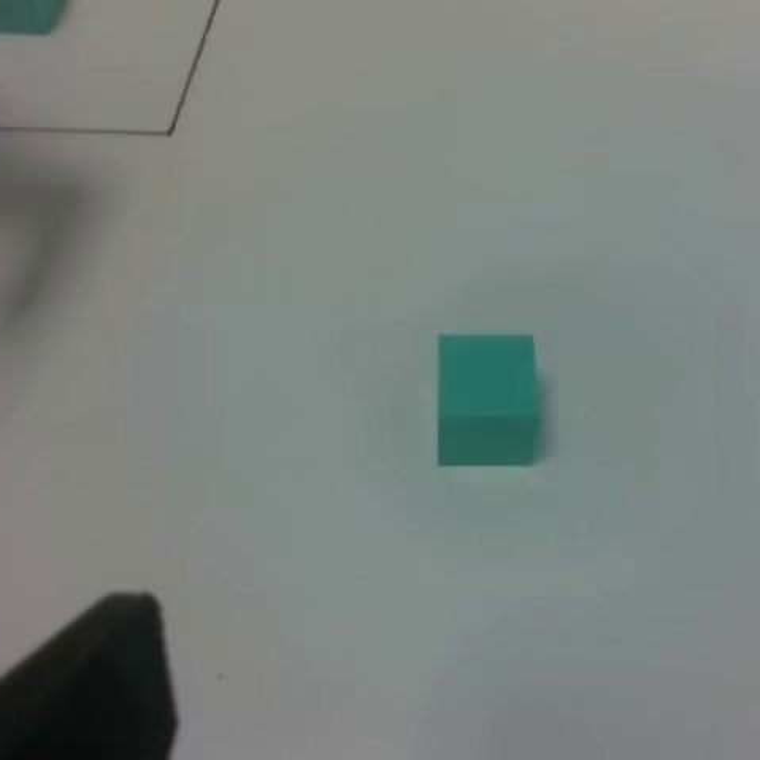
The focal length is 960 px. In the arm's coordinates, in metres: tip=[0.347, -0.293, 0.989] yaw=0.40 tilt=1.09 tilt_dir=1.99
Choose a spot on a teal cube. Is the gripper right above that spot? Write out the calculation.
Teal cube: pixel (491, 405)
Spot straight below the gripper: below the image
Gap right in the image ≈ 0.013 m
Gap up in the image ≈ 0.185 m
Image right, in the arm's axes = (cos(yaw), sin(yaw)) = (cos(0.40), sin(0.40)) = (0.921, 0.389)
Image up, in the arm's axes = (-sin(yaw), cos(yaw)) = (-0.389, 0.921)
Move = gap right × image right + gap up × image up = 0.013 × (0.921, 0.389) + 0.185 × (-0.389, 0.921) = (-0.060, 0.175) m
New position = tip + move = (0.347, -0.293) + (-0.060, 0.175) = (0.287, -0.118) m
Distance to move = √((-0.060)² + 0.175²) = 0.185 m
Lined up (within 0.02 m)? 0.185 ≥ 0.02, so no
